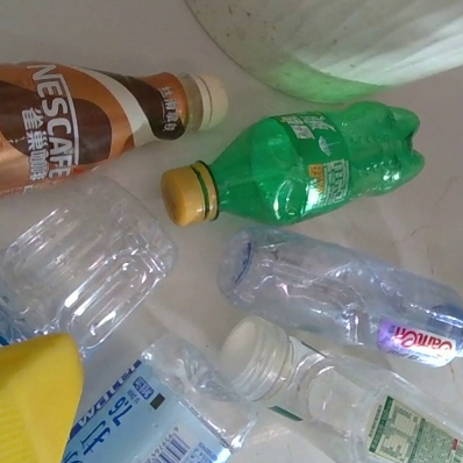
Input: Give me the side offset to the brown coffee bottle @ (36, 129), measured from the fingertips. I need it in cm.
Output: Left by 9.7cm
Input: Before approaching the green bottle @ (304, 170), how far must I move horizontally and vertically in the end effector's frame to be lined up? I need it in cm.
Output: Right by 1.5cm / down by 2.3cm
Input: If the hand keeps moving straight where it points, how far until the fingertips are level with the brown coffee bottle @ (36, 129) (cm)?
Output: Roughly 10.6cm
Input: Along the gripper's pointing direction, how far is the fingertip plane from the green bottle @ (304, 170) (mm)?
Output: Roughly 148mm
